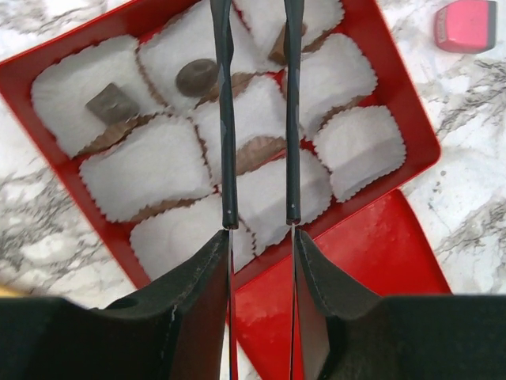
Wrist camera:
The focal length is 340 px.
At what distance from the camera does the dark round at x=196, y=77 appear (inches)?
around 10.2 inches
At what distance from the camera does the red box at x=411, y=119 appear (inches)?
around 11.1 inches
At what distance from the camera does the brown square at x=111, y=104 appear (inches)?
around 9.7 inches
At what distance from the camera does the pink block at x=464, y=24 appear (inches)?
around 12.3 inches
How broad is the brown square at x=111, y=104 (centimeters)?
around 2.7 centimeters
